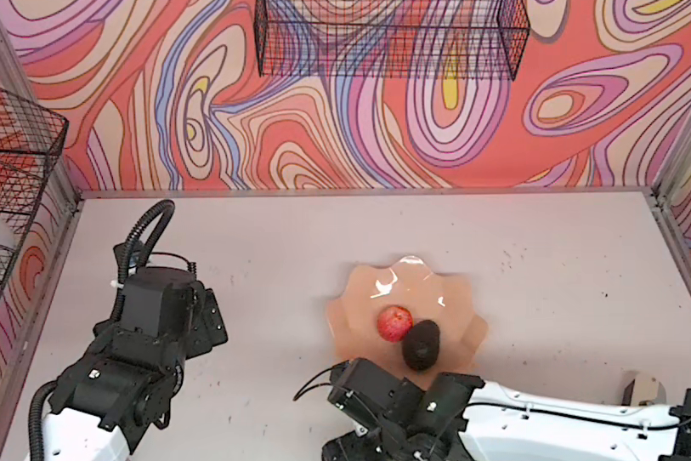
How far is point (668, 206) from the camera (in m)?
1.288
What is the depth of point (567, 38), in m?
1.048
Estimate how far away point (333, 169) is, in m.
1.250
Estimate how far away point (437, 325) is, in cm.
100.8
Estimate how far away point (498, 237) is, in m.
1.181
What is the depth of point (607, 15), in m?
1.017
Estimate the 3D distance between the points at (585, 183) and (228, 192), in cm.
73.5
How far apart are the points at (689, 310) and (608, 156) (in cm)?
33.8
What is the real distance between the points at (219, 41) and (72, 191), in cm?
45.4
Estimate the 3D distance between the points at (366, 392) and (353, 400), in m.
0.023
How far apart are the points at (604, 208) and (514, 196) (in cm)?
17.6
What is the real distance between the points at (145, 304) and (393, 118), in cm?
71.9
